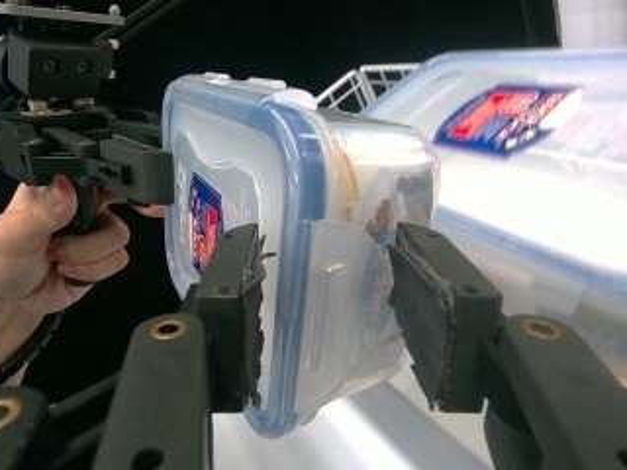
Prompt: Say the depth of the point at <367, 32>. Tell me briefly.
Response: It's roughly 1.345 metres from the lens.

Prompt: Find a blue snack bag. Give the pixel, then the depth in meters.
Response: I don't see the blue snack bag anywhere in the frame.

Prompt: Find a label. Give the pixel, then the depth in meters.
Response: <202, 220>, 0.173 metres

Prompt: Estimate the camera's range to the point at <118, 98>. Tell me briefly.
Response: 1.094 metres, roughly.

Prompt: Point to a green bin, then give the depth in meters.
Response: This photo doesn't show any green bin.

